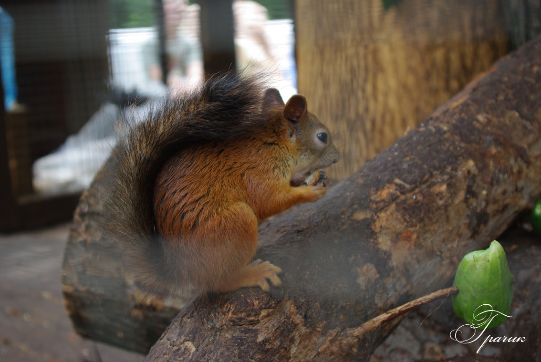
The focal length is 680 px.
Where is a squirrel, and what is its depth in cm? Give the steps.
Pixel: (213, 184)
Edges: (128, 262), (305, 98)
Size in pixels = √((305 - 128)² + (262 - 98)²) = 241 px
True size ≈ 19.1 cm
Depth = focal length × true size / size in pixels = 680 × 19.1 / 241 = 53.9 cm
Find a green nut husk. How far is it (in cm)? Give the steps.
Pixel: (484, 288)
Edges: (479, 328), (494, 240)
Size in pixels = √((494 - 479)² + (328 - 240)²) = 89 px
True size ≈ 6.4 cm
Depth = focal length × true size / size in pixels = 680 × 6.4 / 89 = 48.9 cm
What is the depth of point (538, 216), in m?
0.637
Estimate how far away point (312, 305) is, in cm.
52.3
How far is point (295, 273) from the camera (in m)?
0.540
